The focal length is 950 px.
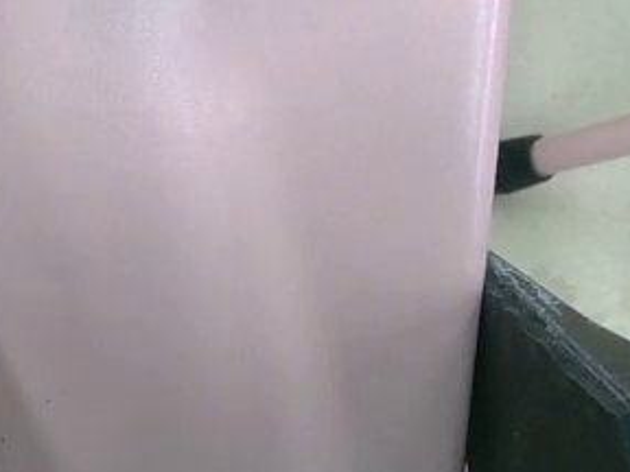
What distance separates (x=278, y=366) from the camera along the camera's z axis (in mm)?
126

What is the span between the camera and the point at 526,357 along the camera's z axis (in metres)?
0.113

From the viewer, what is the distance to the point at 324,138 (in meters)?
0.121

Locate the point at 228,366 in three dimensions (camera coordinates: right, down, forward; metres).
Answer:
(-0.012, 0.017, 0.126)

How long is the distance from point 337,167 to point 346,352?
0.95 inches

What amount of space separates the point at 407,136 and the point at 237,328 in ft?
0.109

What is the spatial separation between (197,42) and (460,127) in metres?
0.035

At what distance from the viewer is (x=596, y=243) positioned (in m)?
0.367

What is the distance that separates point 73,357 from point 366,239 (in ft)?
0.138

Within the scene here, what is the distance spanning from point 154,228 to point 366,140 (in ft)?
0.097

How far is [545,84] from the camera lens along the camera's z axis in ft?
1.220

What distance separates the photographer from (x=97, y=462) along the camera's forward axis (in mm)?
129

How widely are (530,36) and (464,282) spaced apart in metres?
0.269

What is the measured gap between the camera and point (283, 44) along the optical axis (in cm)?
11.9

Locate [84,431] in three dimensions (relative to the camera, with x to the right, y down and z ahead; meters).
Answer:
(-0.031, 0.026, 0.128)

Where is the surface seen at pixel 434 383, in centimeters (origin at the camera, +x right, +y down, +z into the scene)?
(1.5, 1.9, 12.7)

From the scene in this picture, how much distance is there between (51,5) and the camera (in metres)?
0.118

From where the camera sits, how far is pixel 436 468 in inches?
5.11
